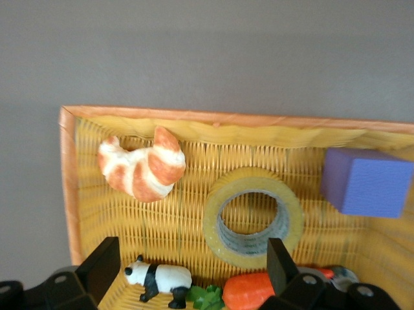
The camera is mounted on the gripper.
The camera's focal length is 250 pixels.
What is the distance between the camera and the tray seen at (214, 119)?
10.0 inches

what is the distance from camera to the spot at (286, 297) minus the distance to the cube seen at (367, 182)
-6.3 inches

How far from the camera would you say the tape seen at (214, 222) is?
11.1 inches

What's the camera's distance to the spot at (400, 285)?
11.5 inches

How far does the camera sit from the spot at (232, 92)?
12.0 inches

